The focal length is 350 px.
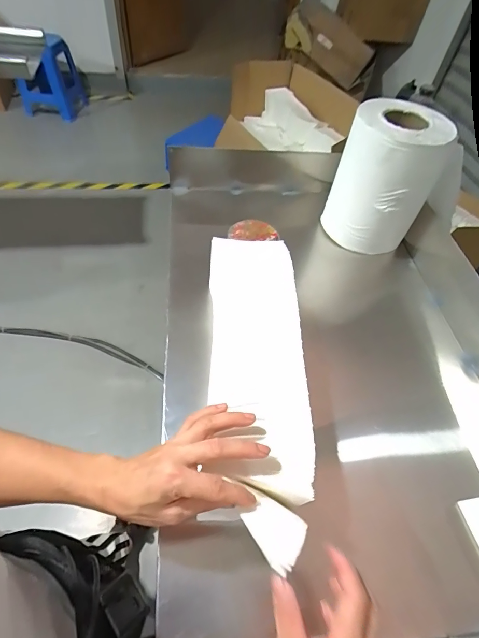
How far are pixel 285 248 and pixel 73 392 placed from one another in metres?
1.151

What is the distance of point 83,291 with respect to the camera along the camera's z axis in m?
1.711

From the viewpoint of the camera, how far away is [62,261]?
1.855m

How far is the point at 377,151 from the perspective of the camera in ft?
1.952

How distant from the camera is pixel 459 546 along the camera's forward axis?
1.409ft

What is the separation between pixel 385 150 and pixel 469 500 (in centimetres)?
52.9

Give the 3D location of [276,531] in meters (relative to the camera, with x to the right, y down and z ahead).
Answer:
(0.033, 0.192, 0.320)

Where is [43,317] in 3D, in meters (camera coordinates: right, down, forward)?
(-0.894, -0.006, 1.615)

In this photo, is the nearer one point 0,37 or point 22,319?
point 0,37

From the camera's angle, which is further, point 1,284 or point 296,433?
point 1,284

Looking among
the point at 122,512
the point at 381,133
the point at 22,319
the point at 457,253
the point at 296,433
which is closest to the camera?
the point at 122,512

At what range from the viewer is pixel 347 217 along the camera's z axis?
2.362 ft

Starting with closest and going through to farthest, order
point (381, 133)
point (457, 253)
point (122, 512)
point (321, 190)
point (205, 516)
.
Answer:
point (122, 512), point (205, 516), point (381, 133), point (457, 253), point (321, 190)

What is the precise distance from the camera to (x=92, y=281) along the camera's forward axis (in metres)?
1.746

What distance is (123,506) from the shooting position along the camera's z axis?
0.311m

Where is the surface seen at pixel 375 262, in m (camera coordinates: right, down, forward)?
(0.291, -0.122, 0.761)

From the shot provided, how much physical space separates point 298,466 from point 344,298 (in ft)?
1.789

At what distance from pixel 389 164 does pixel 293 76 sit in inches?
90.58

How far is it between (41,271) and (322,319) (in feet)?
5.058

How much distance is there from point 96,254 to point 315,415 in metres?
1.666

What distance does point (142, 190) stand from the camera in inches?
90.16

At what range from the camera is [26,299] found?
166.0 cm

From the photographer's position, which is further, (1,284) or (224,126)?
(224,126)
